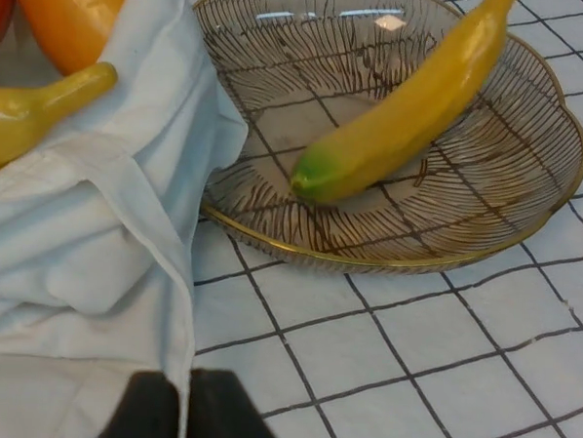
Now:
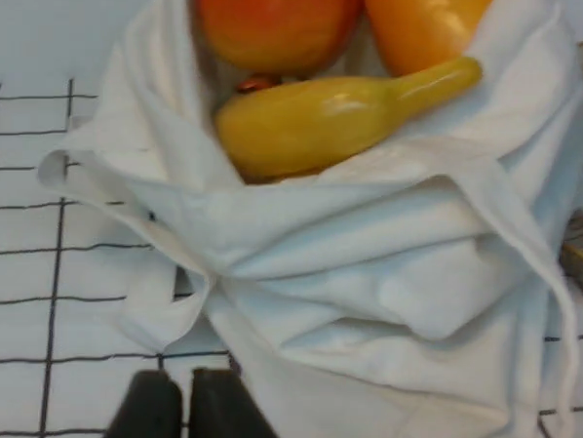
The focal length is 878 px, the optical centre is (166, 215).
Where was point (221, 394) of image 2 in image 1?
on the gripper
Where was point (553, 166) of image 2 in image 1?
[186, 150]
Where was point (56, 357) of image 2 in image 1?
out of view
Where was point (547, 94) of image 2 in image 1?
[175, 87]
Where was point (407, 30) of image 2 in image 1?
[51, 25]
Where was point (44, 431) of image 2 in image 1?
out of view
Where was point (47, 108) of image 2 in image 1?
out of view
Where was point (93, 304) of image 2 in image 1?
out of view
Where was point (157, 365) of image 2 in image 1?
out of view
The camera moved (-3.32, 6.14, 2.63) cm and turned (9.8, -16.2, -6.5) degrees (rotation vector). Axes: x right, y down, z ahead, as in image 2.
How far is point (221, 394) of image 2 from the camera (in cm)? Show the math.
In image 1: it moves with the camera, so can't triangulate
Depth: about 10.5 cm
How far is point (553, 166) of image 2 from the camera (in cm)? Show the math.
In image 1: (186, 150)
Lens distortion: small
Corrected for the turn = (186, 150) rotated by (-9.8, 16.2, 6.5) degrees = (442, 319)
Parallax in y = 319 - 166 = 153 px
Pixels from centre = 319 - 215 = 104 px
Depth = (focal length * move down - pixels from centre * move ahead) / parallax = (878 * 6.14 - 104 * 2.63) / 153 = (5390.92 - 273.52) / 153 = 5117.4 / 153 = 33.4 cm
